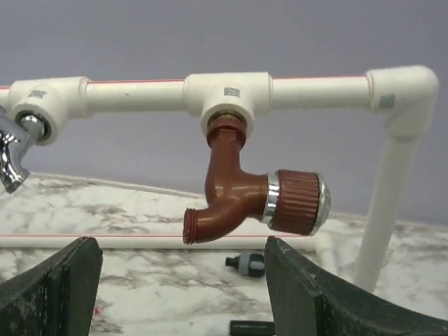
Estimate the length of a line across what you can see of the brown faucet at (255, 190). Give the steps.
True size ≈ 7.0 cm
Endpoints: (206, 177), (328, 211)
Size in pixels = √((328 − 206)² + (211 − 177)²) = 127 px
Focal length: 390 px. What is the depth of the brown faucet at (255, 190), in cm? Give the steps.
Depth = focal length × true size / size in pixels = 390 × 7.0 / 127 = 21.5 cm
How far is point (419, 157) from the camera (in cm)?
63.0
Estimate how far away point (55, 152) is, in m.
0.878
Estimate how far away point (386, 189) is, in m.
0.328
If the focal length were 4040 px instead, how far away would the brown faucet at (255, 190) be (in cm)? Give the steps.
Depth = focal length × true size / size in pixels = 4040 × 7.0 / 127 = 222.7 cm
